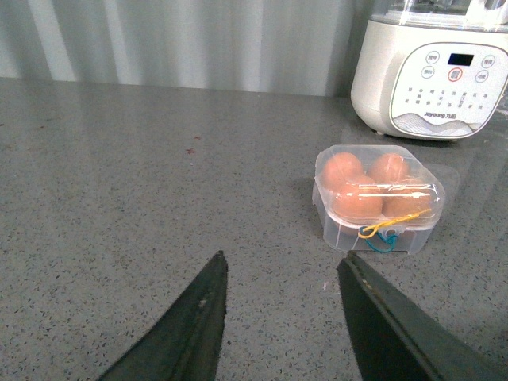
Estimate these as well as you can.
(1) Please report the distance between the fingertips and the egg at (343,166). Answer in a sentence.
Solution: The egg at (343,166) lies roughly 20.5 cm from the fingertips.
(2) Determine the left-right offset of the white kitchen appliance from the fingertips. Answer in a sentence.
Solution: Measured left/right from the fingertips, the white kitchen appliance sits 23.7 cm right.
(3) Along the viewing direction, how far away is the white kitchen appliance? Answer in a sentence.
Solution: The distance between the lens and the white kitchen appliance is 43.3 cm.
